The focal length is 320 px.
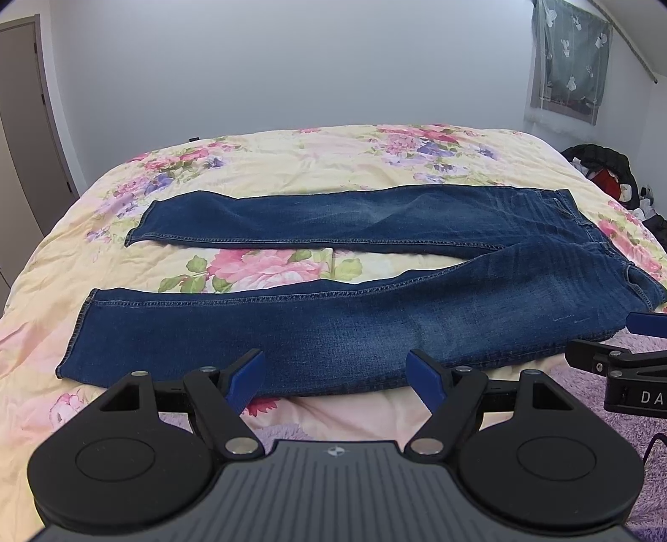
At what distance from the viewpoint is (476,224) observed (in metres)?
0.553

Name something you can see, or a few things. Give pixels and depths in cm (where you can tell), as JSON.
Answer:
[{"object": "purple fluffy blanket", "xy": [619, 426]}, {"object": "floral bedspread", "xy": [291, 158], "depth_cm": 82.3}, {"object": "door", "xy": [25, 124]}]

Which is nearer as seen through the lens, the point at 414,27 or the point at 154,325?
the point at 154,325

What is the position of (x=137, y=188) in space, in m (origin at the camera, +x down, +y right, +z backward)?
(-0.237, -0.557, -0.754)

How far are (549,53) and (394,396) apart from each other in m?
2.675

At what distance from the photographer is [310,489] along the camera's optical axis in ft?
0.157

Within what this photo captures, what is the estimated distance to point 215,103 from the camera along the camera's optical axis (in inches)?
73.91

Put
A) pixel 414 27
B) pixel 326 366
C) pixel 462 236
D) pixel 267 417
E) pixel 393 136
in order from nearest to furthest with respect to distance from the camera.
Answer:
pixel 267 417 → pixel 326 366 → pixel 462 236 → pixel 393 136 → pixel 414 27

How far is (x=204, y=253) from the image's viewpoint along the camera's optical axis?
1.704ft

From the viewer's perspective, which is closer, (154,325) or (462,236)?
(154,325)

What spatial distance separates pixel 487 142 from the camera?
0.909 meters

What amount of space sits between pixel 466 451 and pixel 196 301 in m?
0.420

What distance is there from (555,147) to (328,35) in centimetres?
202.6

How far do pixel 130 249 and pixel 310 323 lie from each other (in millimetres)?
402

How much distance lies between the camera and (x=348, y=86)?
1.828m

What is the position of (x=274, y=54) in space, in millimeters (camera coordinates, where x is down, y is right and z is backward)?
(-1411, -383, -1674)

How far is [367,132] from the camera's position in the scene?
96.2cm

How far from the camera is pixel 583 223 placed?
0.525m
